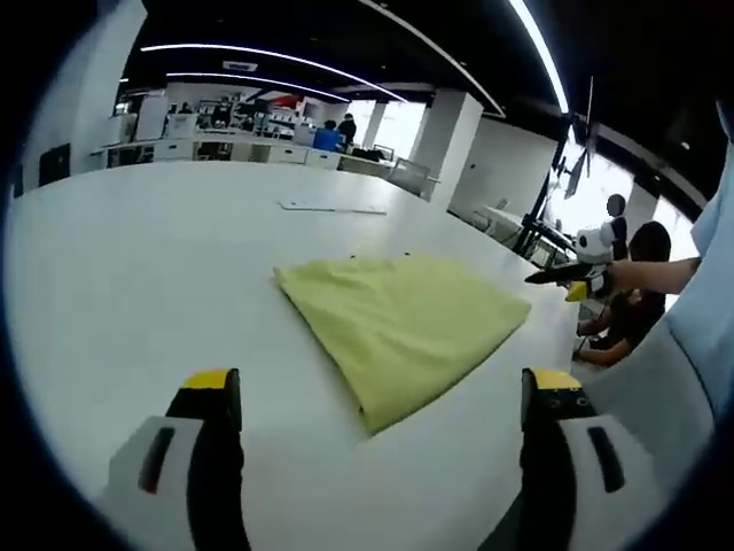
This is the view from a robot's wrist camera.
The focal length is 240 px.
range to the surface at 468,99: 332.9 centimetres.
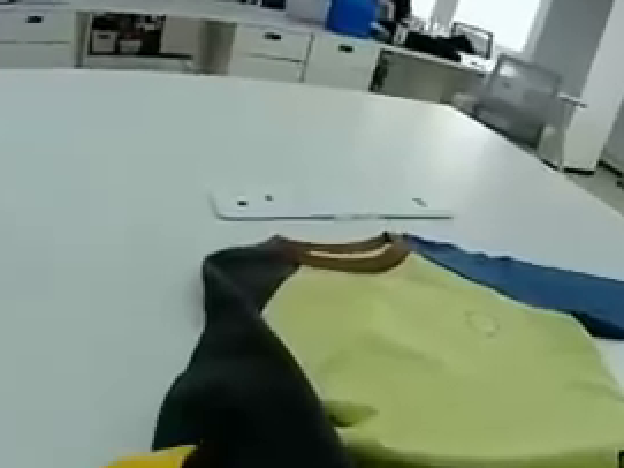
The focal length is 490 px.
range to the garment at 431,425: 27.1 centimetres.
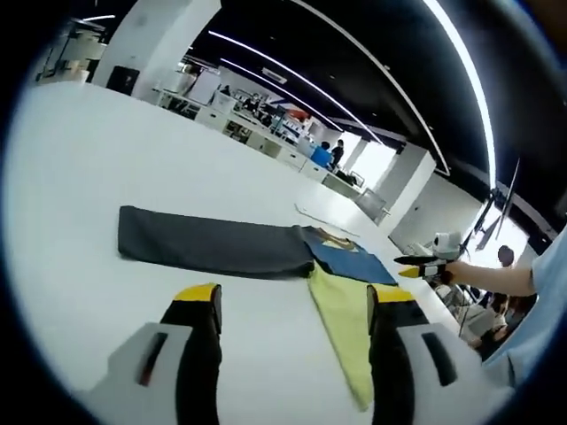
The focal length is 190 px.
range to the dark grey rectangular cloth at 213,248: 23.2 centimetres.
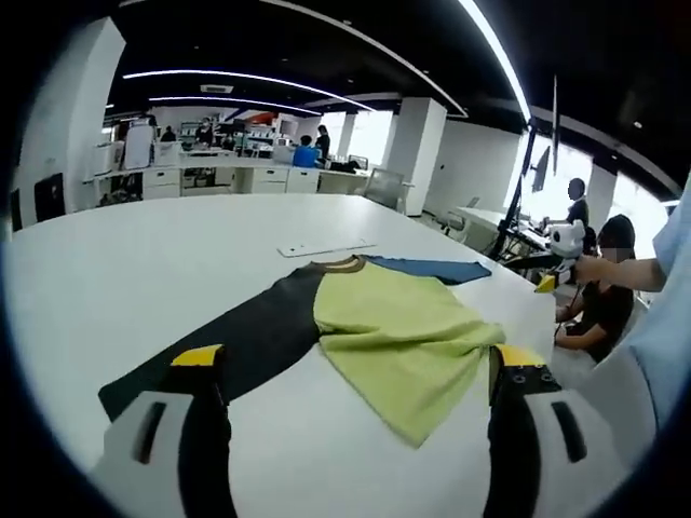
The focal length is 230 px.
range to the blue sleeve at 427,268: 58.5 centimetres.
